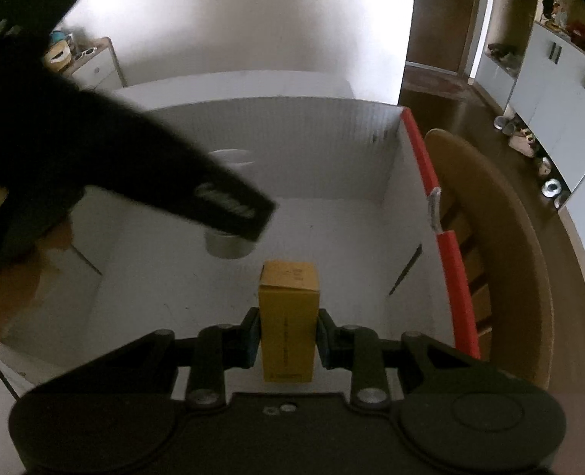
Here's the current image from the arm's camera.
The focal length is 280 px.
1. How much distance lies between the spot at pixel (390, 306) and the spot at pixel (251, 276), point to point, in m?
0.114
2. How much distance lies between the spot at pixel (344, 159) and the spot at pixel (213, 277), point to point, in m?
0.151
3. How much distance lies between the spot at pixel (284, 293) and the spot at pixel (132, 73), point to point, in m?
1.287
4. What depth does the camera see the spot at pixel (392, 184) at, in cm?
23.7
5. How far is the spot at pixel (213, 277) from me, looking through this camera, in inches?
9.1
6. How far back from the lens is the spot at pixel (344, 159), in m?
0.239
